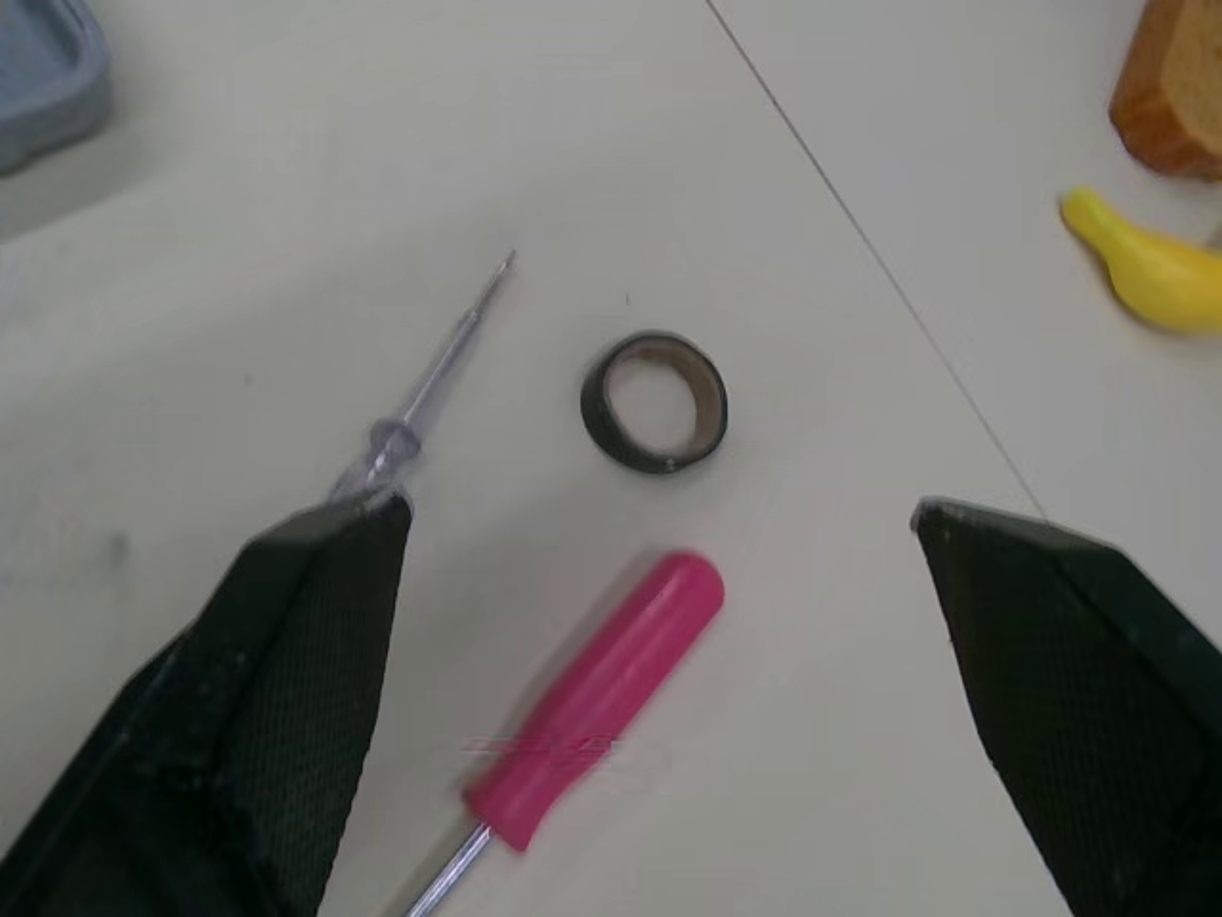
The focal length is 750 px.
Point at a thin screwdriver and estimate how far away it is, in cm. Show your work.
Location: (587, 707)
Edges: (530, 716), (592, 767)
Size in pixels = √((592 − 530)² + (767 − 716)²) = 80 px
Actual size ≈ 1.9 cm
Distance from the camera = focal length × actual size ÷ size in pixels = 750 × 1.9 ÷ 80 = 17.8 cm
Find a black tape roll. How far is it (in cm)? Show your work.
Location: (659, 348)
Edges: (606, 355), (707, 456)
Size in pixels = √((707 − 606)² + (456 − 355)²) = 143 px
Actual size ≈ 4.2 cm
Distance from the camera = focal length × actual size ÷ size in pixels = 750 × 4.2 ÷ 143 = 22.0 cm
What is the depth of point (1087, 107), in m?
0.370
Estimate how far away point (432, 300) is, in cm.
20.3
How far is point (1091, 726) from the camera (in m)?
0.067
